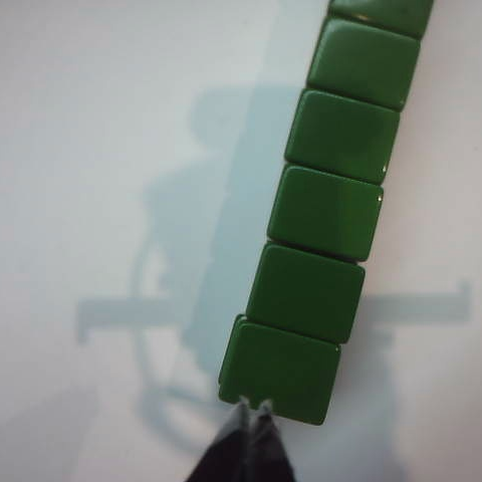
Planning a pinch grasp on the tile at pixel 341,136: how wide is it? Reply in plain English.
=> Width-wise, the tile at pixel 341,136 comes in at 4.3 centimetres.
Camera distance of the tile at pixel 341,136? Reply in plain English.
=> The distance between the lens and the tile at pixel 341,136 is 19.3 centimetres.
